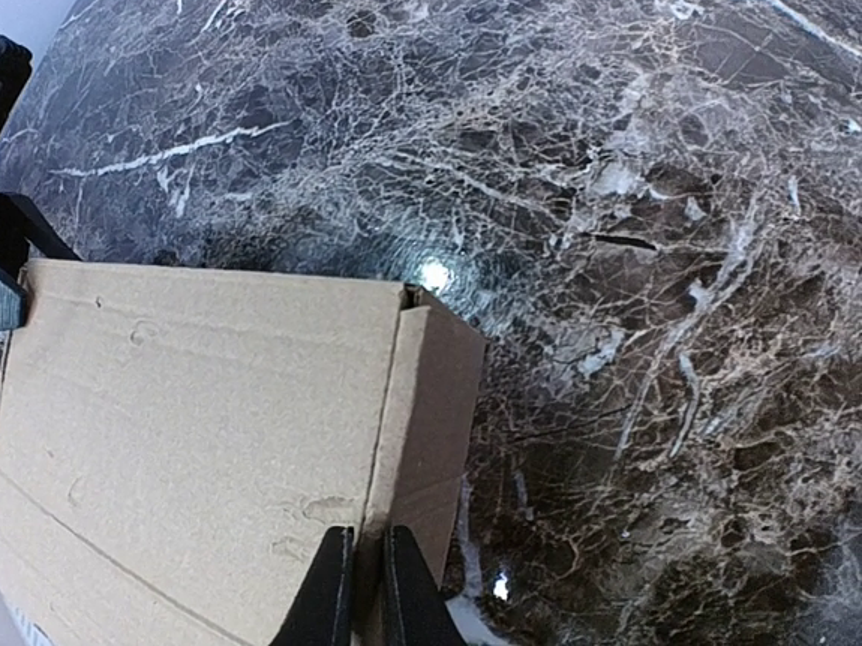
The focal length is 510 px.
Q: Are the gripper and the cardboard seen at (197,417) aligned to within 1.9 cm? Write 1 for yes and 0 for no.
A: 0
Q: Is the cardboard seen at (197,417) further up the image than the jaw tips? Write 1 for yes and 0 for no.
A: 1
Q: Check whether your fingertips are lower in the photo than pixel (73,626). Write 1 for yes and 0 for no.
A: 0
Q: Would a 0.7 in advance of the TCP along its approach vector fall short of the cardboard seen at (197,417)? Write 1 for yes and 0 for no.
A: 1
